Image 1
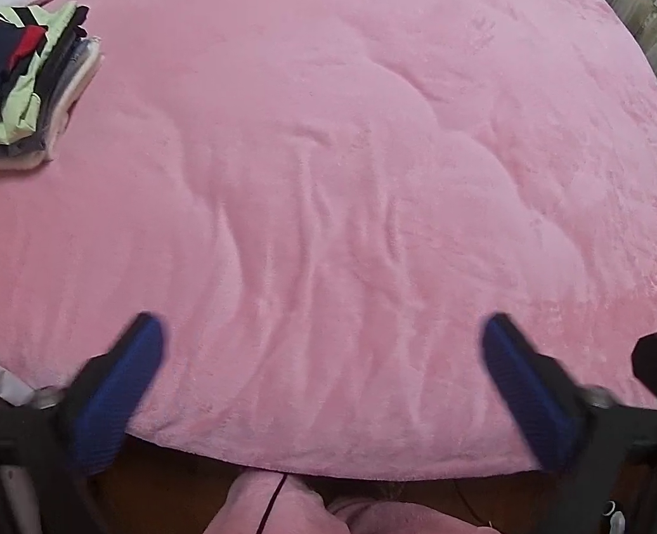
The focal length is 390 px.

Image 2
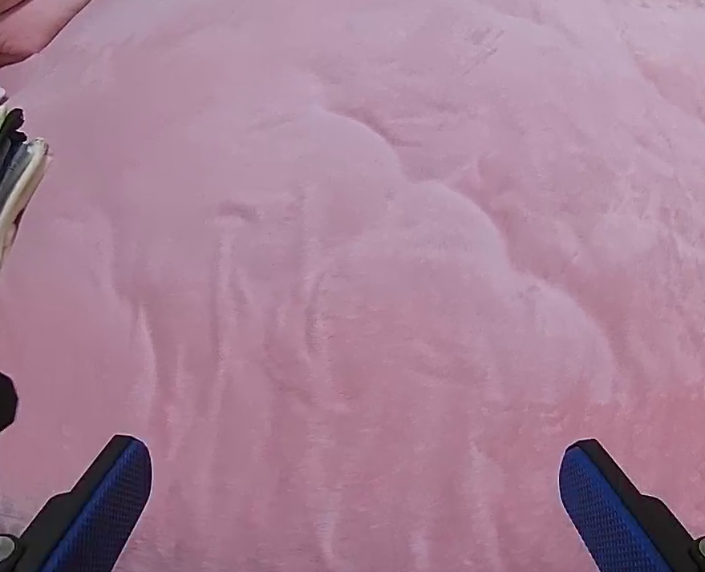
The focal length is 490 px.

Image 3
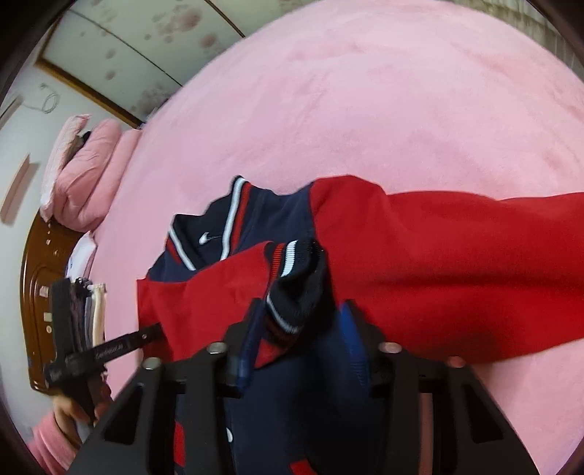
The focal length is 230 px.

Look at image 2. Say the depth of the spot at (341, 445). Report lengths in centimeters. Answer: 70.7 cm.
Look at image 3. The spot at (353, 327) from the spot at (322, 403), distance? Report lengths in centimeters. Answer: I get 7.1 cm.
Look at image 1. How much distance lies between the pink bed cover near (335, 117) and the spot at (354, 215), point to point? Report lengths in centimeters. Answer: Roughly 17.1 cm in a straight line.
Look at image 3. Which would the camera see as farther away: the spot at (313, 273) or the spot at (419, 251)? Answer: The spot at (313, 273) is more distant.
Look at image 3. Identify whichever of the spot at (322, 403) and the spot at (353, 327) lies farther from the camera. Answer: The spot at (322, 403) is further.
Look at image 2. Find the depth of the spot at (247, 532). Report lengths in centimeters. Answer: 66.5 cm from the camera.
